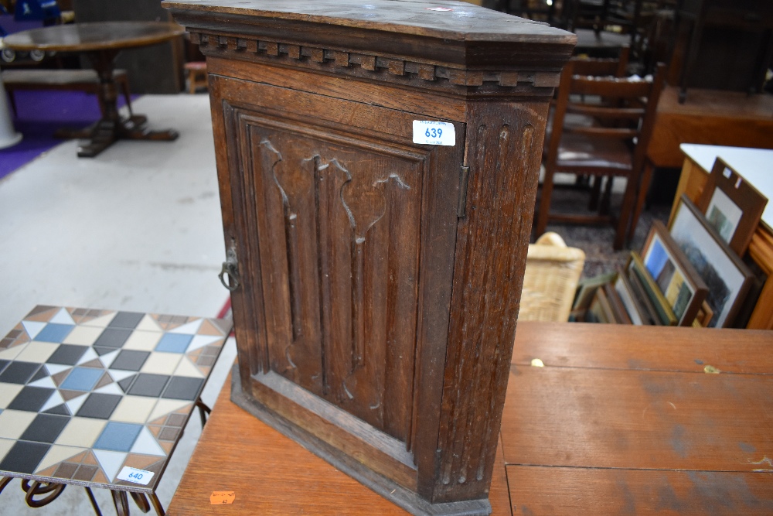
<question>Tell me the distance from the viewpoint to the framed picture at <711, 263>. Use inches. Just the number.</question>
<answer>100.0</answer>
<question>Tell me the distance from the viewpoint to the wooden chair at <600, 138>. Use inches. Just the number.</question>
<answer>156.6</answer>
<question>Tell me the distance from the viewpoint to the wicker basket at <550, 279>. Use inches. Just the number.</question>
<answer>109.2</answer>
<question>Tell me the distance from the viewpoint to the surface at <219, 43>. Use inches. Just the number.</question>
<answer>63.9</answer>
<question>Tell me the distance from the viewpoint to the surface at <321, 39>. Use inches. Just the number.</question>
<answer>58.5</answer>
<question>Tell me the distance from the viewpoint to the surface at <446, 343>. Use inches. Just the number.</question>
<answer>62.4</answer>
